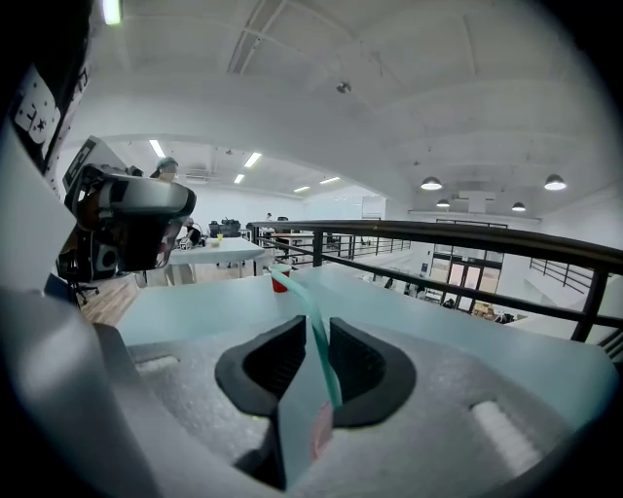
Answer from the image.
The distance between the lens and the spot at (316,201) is 6.84 meters.
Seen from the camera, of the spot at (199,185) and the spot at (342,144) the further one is the spot at (199,185).
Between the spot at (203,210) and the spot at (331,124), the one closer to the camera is the spot at (331,124).
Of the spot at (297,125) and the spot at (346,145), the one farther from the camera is the spot at (346,145).
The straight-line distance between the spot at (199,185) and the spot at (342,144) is 6.28 meters.
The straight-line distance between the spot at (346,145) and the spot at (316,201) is 3.79 meters.
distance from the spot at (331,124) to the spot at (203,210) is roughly 6.34 meters
